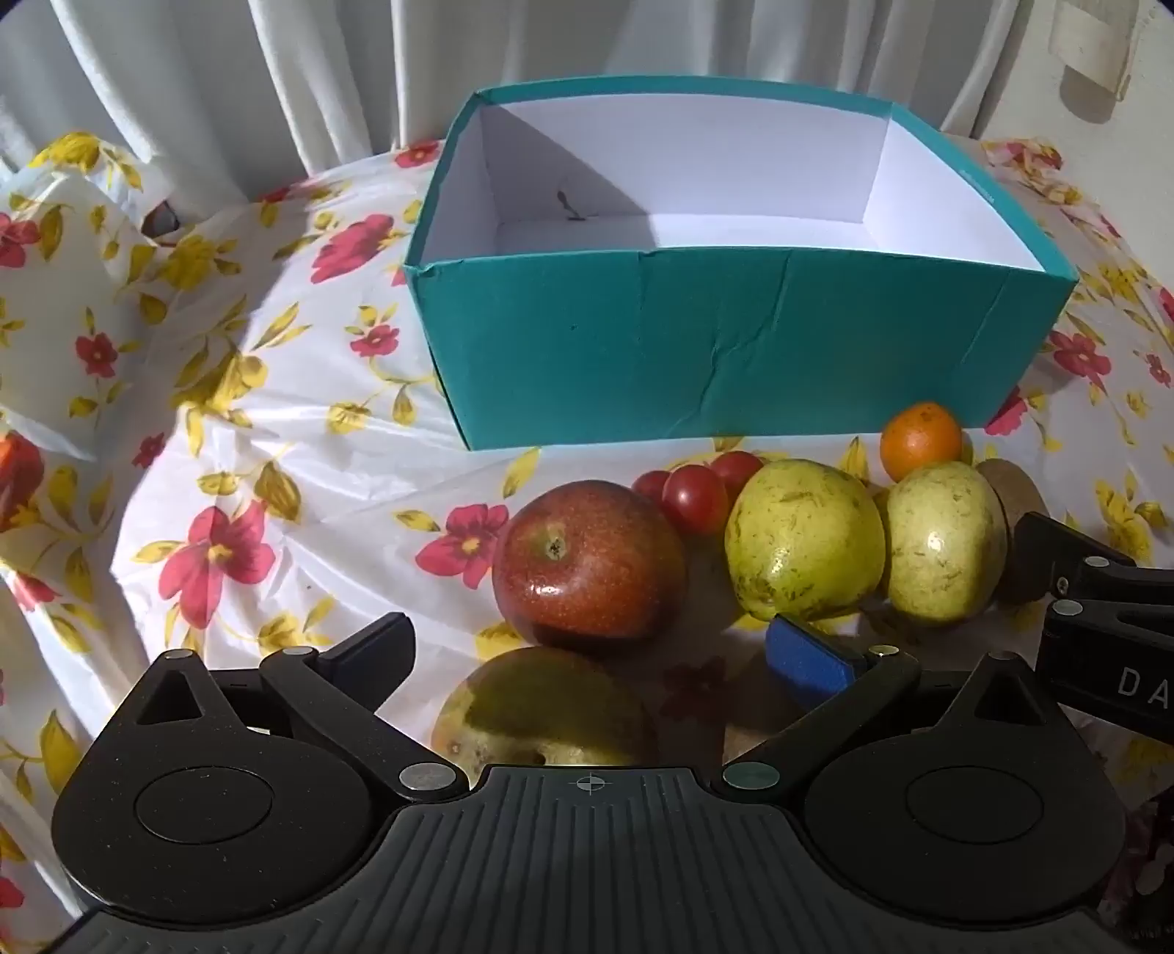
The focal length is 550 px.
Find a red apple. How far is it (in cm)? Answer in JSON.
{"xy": [588, 564], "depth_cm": 16.4}
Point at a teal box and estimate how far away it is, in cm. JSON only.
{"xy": [633, 256], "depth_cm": 15.9}
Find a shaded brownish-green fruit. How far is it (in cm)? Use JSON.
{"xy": [540, 704], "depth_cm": 14.1}
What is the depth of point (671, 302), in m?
0.175
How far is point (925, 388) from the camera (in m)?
0.216
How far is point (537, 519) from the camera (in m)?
0.180
